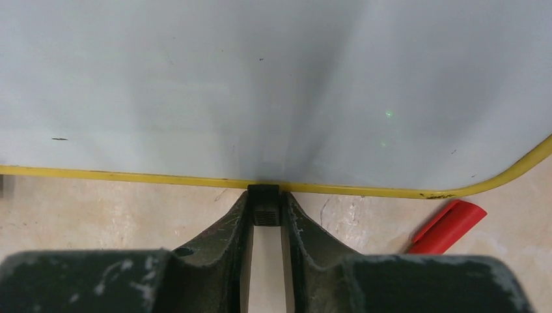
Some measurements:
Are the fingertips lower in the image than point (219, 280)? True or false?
False.

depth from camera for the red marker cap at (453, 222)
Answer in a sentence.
In camera coordinates, the red marker cap at (453, 222) has a depth of 140 mm.

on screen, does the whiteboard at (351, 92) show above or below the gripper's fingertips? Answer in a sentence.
The whiteboard at (351, 92) appears above the gripper's fingertips in the 2D image.

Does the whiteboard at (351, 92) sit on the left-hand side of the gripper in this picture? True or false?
false

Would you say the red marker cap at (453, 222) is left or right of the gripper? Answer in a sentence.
The red marker cap at (453, 222) lies to the gripper's right.

